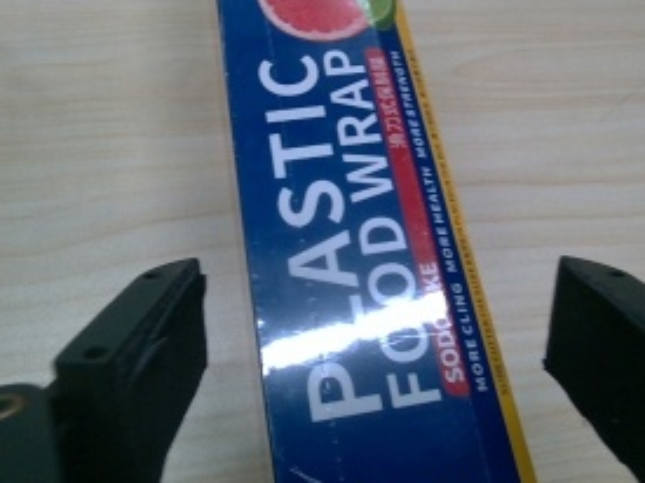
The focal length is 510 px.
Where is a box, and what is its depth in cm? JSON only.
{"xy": [402, 463], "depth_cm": 9.3}
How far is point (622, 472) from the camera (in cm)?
15.3
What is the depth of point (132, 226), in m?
0.158
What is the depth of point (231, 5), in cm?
12.9
